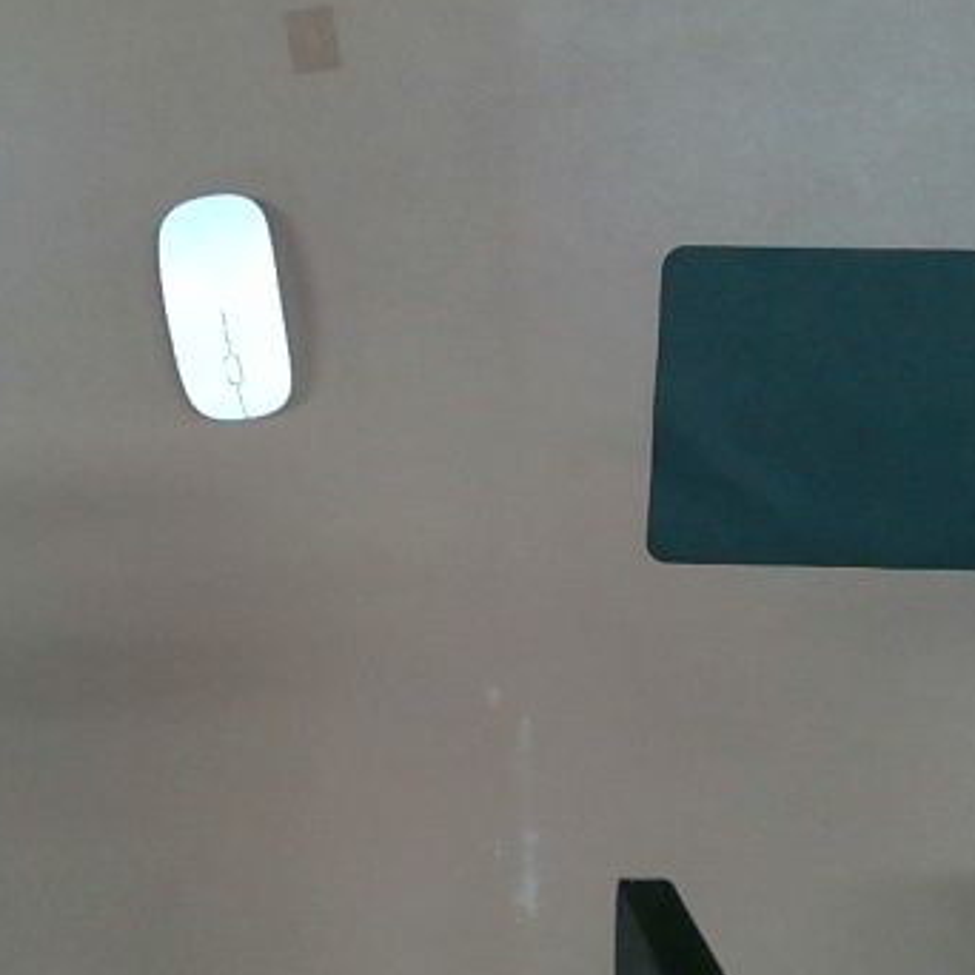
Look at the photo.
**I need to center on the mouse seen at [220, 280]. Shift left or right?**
Relative to the gripper, the mouse seen at [220, 280] is on the left.

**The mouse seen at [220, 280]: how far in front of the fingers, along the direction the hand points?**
The forward distance from the fingertips along the gripper's pointing direction to the mouse seen at [220, 280] is 40.4 cm.

